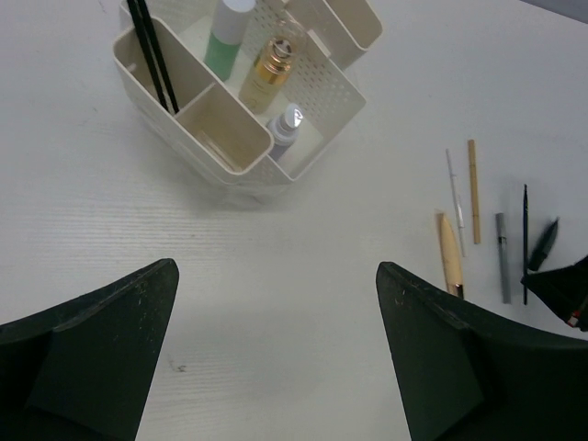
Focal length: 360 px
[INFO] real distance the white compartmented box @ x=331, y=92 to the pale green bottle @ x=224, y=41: 11 centimeters
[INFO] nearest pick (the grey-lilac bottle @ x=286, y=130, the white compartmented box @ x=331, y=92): The grey-lilac bottle
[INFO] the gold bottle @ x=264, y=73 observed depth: 34 centimeters
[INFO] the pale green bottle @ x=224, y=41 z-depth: 33 centimeters
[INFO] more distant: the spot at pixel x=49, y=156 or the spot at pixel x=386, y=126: The spot at pixel x=386, y=126
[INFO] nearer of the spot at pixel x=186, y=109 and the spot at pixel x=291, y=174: The spot at pixel x=186, y=109
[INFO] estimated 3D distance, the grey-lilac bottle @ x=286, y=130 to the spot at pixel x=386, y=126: 21 centimeters
